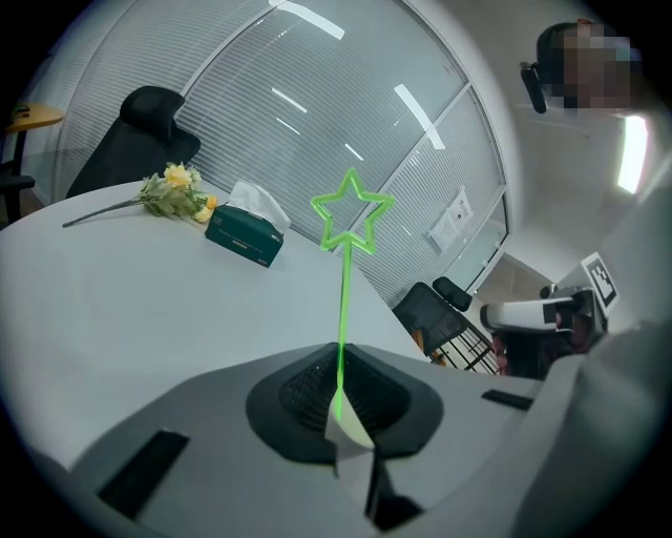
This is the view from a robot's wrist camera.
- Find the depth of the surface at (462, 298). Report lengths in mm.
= 1045
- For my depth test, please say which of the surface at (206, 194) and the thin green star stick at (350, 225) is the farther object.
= thin green star stick at (350, 225)
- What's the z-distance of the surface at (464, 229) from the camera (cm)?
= 116.9
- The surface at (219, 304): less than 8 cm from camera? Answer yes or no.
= no
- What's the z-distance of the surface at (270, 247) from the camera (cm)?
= 32.6
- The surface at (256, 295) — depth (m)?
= 0.261
